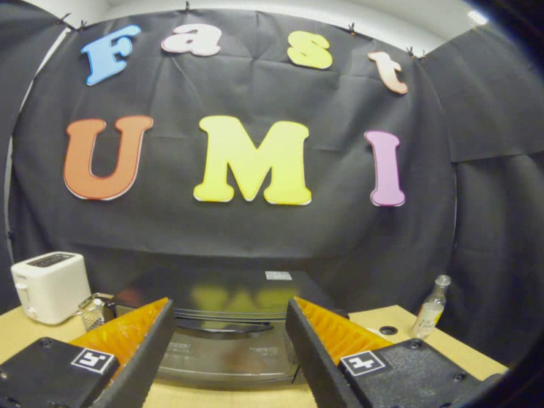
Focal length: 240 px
the bar handle at (226, 327) or the black toaster oven at (222, 295) nearer to camera
Options: the bar handle | the black toaster oven

the bar handle

Which is the far one, the white slot toaster at (50, 286) or the spot at pixel (232, 235)?
Options: the white slot toaster at (50, 286) | the spot at pixel (232, 235)

the spot at pixel (232, 235)

Length of the straight line joining the bar handle at (226, 327) and the spot at pixel (232, 235)?
Options: 74 centimeters | 129 centimeters | 43 centimeters

43 centimeters

what depth is the spot at pixel (341, 359) at
Options: 7 centimeters | 3 centimeters

7 centimeters

How long would a straight line from the white slot toaster at (50, 286) to the black toaster oven at (222, 295) be?
Options: 40 centimeters | 24 centimeters

40 centimeters

What is the distance between the spot at pixel (68, 266) and the spot at pixel (157, 150), measured point to point?
Options: 45 centimeters | 13 centimeters | 25 centimeters | 83 centimeters

45 centimeters

